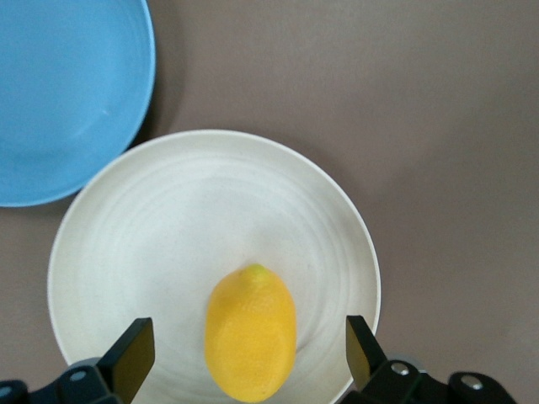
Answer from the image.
Input: So, the yellow-orange lemon or the blue plate at 66,92, which would you say is farther from the gripper's fingertips?
A) the blue plate
B) the yellow-orange lemon
Output: A
Input: In the wrist camera image, does the beige-pink plate at 168,228 need to be moved right or left to be at the yellow-orange lemon?
A) right
B) left
Output: A
Input: is the beige-pink plate at 168,228 down or up from the yellow-orange lemon in the photo? select one
A) down
B) up
Output: B
Input: After a forward step of 3 cm, would the gripper's fingertips sit short of the beige-pink plate at 168,228?
A) Yes
B) No
Output: A
